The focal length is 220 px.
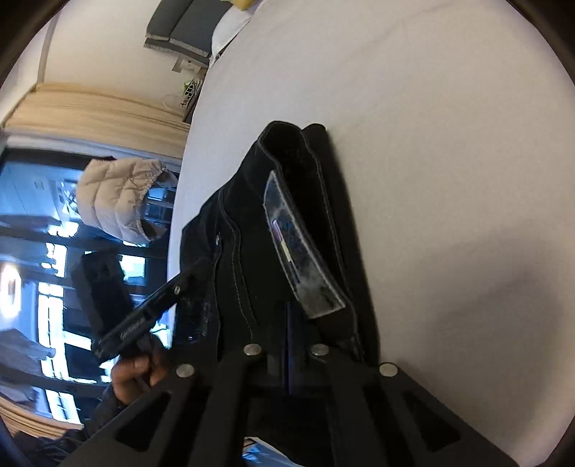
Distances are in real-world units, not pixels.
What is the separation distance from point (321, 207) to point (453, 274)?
0.279 ft

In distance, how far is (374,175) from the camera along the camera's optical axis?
0.423 feet

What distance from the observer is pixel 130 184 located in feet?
3.419

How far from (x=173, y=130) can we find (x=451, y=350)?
2.160m

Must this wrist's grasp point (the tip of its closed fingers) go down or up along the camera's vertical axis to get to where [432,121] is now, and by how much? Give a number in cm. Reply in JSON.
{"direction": "up", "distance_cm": 11.2}

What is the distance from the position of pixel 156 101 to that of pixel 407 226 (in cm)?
256.7

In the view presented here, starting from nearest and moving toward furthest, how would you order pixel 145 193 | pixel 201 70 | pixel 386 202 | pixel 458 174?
pixel 458 174, pixel 386 202, pixel 145 193, pixel 201 70

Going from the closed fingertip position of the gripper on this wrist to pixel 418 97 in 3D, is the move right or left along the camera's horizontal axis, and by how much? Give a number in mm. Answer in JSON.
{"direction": "right", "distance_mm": 85}

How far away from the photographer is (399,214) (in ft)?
0.372

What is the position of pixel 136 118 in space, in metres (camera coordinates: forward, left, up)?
(1.374, 1.342, 1.144)

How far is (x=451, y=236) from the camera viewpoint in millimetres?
88

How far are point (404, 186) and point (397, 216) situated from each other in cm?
1.8

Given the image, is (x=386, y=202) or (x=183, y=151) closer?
(x=386, y=202)

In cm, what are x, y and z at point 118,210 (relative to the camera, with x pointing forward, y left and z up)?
(96.8, 95.0, 20.6)

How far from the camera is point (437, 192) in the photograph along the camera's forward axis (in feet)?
0.312

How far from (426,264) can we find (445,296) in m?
0.020

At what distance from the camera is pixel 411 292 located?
0.101 m

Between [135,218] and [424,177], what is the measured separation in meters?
1.341

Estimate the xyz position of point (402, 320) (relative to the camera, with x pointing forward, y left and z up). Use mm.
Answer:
(102, -61, -39)

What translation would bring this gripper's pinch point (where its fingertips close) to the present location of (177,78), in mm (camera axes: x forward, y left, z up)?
(1361, 1073, 1682)

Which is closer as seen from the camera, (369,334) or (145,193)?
(369,334)

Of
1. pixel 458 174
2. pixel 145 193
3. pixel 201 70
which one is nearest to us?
pixel 458 174

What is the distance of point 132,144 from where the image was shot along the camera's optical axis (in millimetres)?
1329

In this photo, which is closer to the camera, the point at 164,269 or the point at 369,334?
the point at 369,334

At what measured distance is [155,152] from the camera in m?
1.460

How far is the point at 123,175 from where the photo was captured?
101.5 cm

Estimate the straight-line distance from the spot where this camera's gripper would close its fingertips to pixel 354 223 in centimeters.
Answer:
6.5
